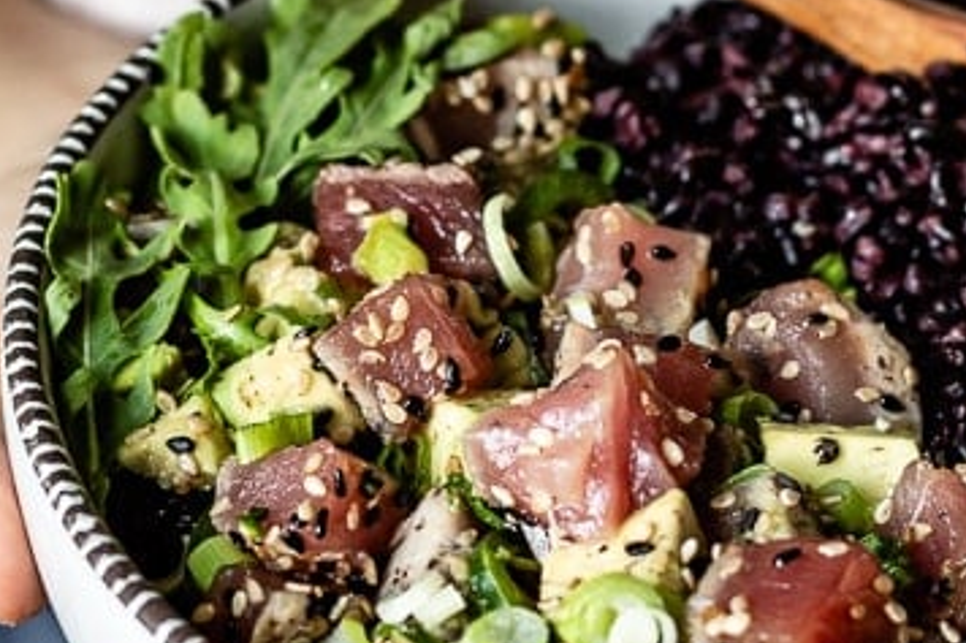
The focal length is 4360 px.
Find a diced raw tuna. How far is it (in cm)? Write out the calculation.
Pixel: (584, 446)
Edge pixels: (470, 476), (698, 419)
Span in the image = √((698 - 470)² + (476 - 419)²) = 235 px
Physical span ≈ 3.2 cm
Depth = focal length × physical span / span in the image = 4360 × 3.2 / 235 = 59.4 cm
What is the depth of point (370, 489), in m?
0.59
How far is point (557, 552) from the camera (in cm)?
58.1
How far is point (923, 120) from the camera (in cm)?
65.2
